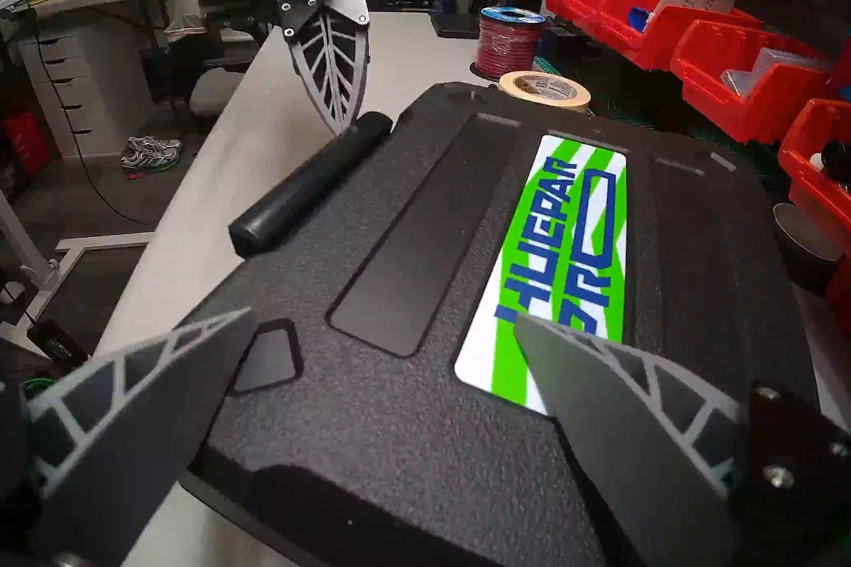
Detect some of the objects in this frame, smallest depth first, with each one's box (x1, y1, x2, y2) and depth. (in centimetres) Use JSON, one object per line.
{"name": "red plastic bin", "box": [670, 21, 832, 143], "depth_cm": 31.1}
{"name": "tape roll", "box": [499, 71, 591, 113], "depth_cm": 52.5}
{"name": "red wire spool", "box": [474, 7, 546, 81], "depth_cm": 52.8}
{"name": "white drawer cabinet", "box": [19, 10, 154, 158], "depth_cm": 178.6}
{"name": "red plastic bin", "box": [3, 113, 50, 176], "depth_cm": 182.4}

